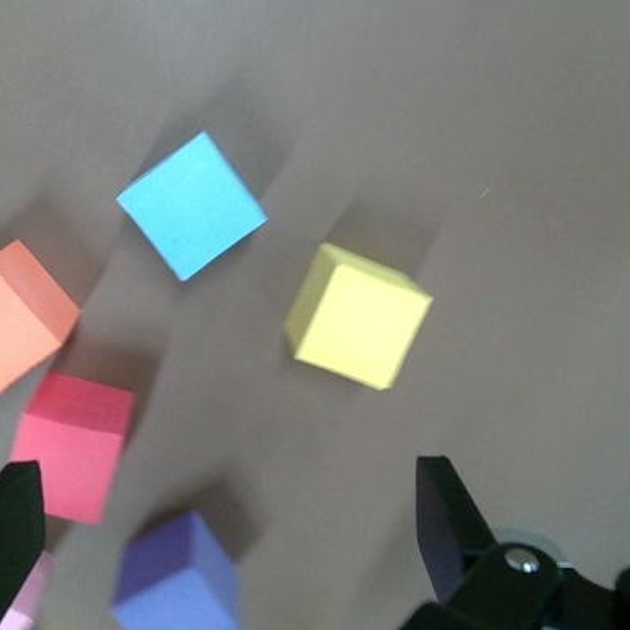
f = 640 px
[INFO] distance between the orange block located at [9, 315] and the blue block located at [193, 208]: 0.118 metres
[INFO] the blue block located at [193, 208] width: 0.058 metres
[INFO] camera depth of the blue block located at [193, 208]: 0.343 metres
